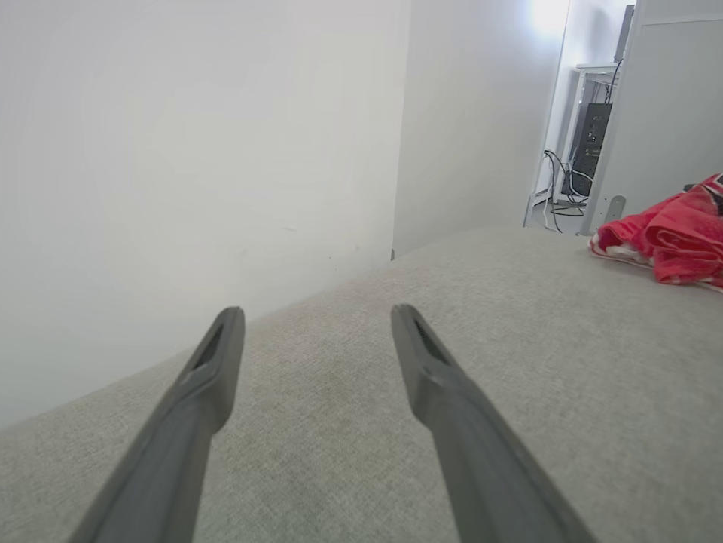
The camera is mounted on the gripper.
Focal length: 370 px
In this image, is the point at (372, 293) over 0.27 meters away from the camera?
Yep.

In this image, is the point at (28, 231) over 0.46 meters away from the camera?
Nope.

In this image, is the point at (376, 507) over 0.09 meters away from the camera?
Yep.

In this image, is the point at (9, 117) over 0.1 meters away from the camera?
Yep.

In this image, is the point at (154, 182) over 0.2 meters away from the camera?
Yep.

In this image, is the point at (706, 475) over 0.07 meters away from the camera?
Yep.

